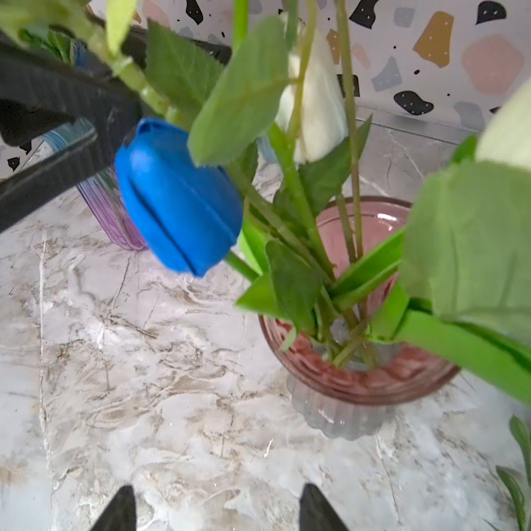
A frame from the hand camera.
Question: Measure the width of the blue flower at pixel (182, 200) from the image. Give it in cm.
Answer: About 2.5cm.

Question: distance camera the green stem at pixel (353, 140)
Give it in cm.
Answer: It's roughly 14.2cm from the lens.

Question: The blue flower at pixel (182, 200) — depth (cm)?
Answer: That's 9.5cm.

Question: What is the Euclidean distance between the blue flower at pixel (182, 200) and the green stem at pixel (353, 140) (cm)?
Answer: About 8.9cm, straight-line.

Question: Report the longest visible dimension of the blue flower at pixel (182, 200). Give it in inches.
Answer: 1.6in.

